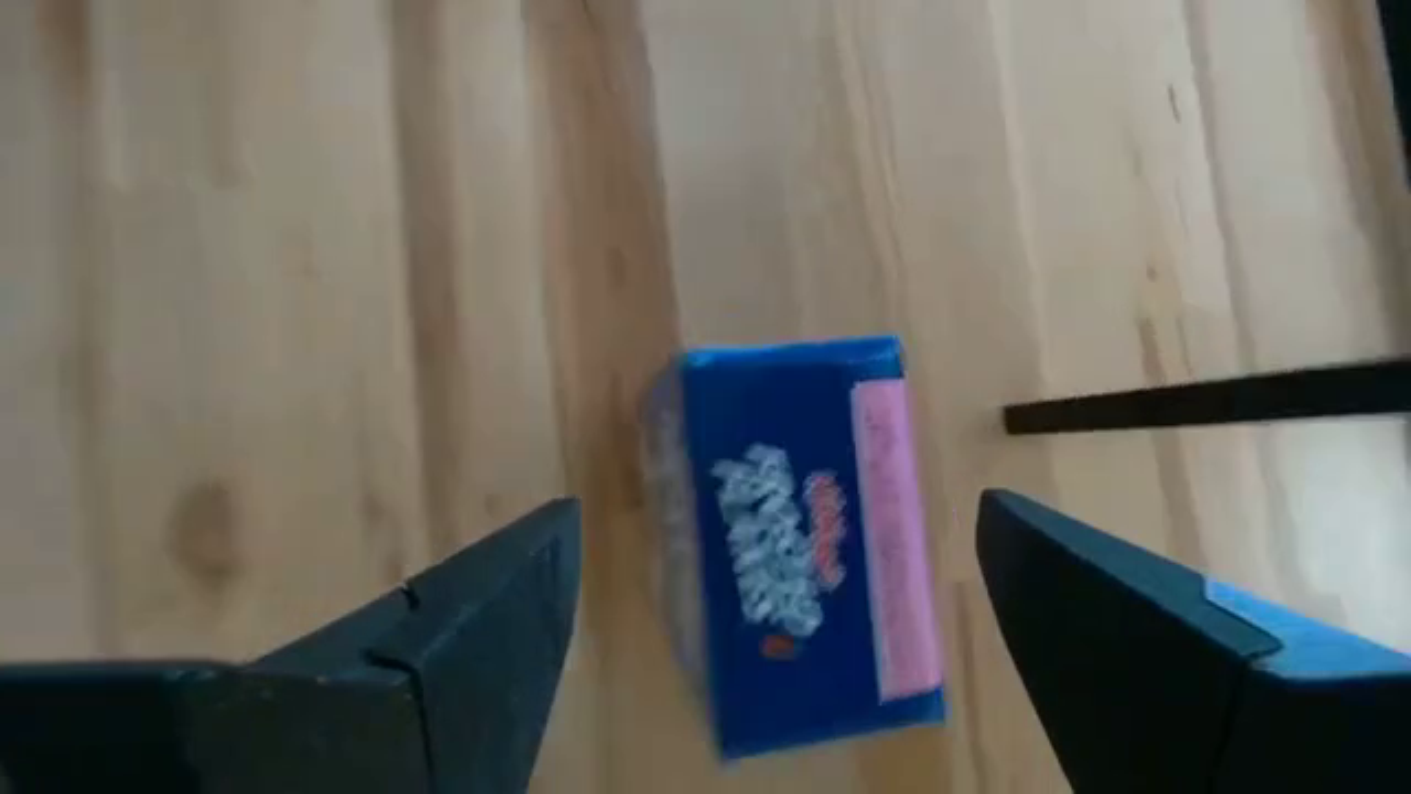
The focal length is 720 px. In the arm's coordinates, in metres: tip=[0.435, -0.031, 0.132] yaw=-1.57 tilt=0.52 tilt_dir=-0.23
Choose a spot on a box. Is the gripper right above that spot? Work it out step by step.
Box: pixel (777, 422)
Where the gripper would land: (769, 518)
Gap right in the picture ≈ 0.001 m
Gap up in the picture ≈ 0.016 m
Picture right, in the arm's axes = (cos(yaw), sin(yaw)) = (cos(-1.57), sin(-1.57)) = (0.001, -1.000)
Picture up, in the arm's axes = (-sin(yaw), cos(yaw)) = (1.000, 0.001)
Move = gap right × picture right + gap up × picture up = 0.001 × (0.001, -1.000) + 0.016 × (1.000, 0.001) = (0.016, -0.001) m
New position = tip + move = (0.435, -0.031) + (0.016, -0.001) = (0.451, -0.032) m
Distance to move = √(0.016² + (-0.001)²) = 0.016 m
Lined up (within 0.02 m)? 0.016 < 0.02, so yes
